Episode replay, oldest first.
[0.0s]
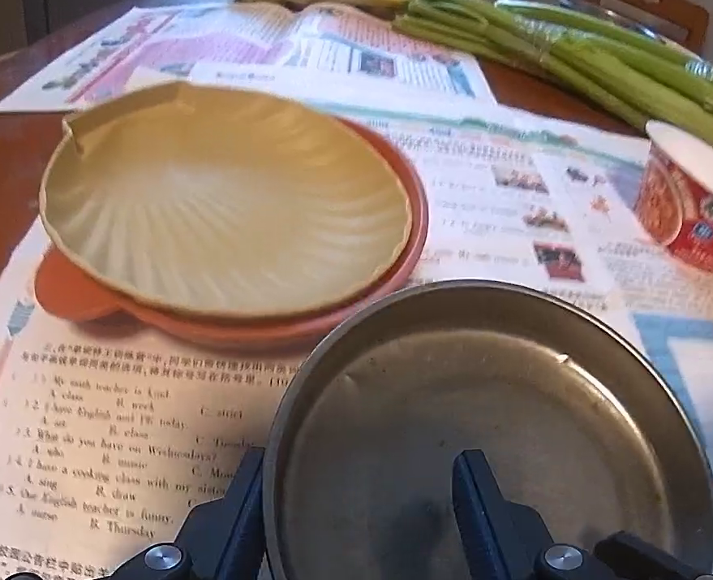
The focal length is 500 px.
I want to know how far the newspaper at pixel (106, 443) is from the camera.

138 millimeters

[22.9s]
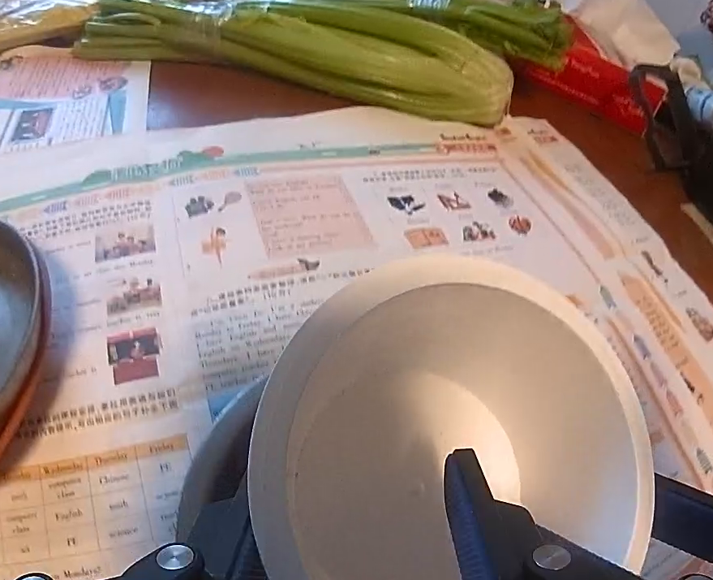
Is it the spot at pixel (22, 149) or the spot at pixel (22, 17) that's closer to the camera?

The spot at pixel (22, 149)

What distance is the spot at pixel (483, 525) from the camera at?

85 millimeters

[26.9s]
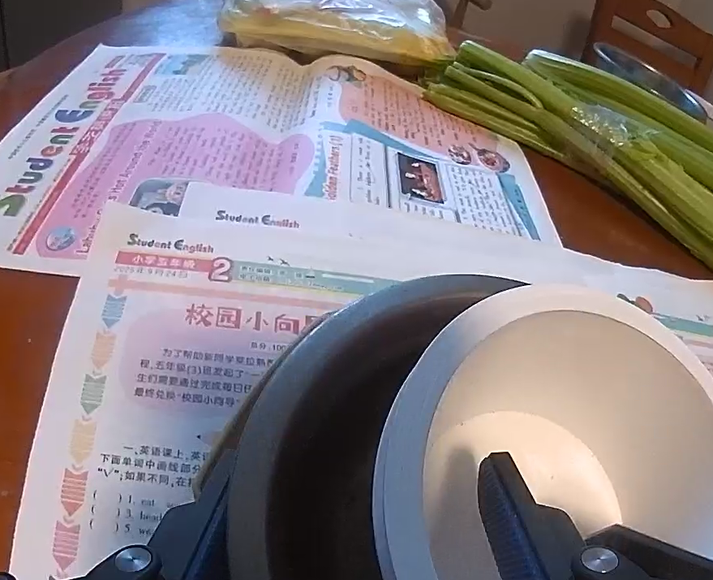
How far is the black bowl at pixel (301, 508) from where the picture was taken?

95 millimeters

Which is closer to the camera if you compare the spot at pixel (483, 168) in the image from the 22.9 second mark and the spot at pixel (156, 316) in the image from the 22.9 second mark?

The spot at pixel (156, 316) in the image from the 22.9 second mark

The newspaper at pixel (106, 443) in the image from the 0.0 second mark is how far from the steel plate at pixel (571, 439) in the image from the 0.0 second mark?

149 millimeters

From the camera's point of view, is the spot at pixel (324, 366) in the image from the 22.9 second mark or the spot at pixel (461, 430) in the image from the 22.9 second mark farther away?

The spot at pixel (461, 430) in the image from the 22.9 second mark

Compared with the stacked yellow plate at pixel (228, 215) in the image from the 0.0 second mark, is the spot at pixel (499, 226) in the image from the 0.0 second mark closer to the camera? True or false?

False

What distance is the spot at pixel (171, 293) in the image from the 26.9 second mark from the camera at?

209 millimeters

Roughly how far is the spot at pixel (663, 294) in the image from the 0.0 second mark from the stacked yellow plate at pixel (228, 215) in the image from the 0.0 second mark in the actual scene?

214 millimeters

